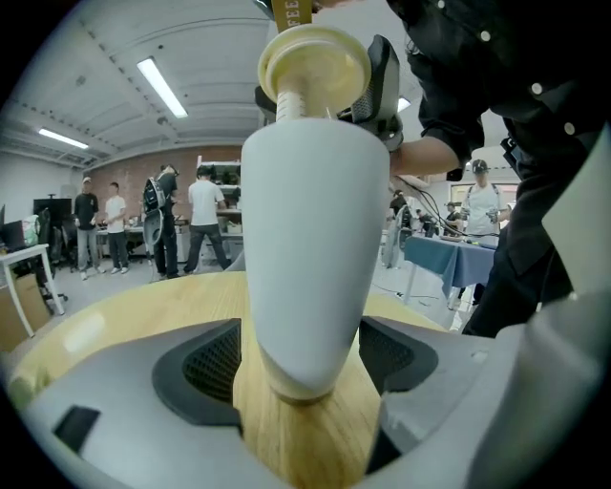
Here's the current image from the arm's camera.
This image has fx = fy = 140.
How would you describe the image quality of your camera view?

It is a wide fisheye view with dark corners, bright overhead lighting and a slightly soft, hazy look.

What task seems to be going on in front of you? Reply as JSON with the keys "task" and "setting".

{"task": "handling a container while something is poured or placed into it from above", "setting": "indoor workspace with people in the background"}

What's the z-distance of the white tapered bottle near (306, 239) from the camera?

0.3 feet

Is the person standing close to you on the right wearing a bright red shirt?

No, the person close by on the right is wearing dark, nearly black clothing.

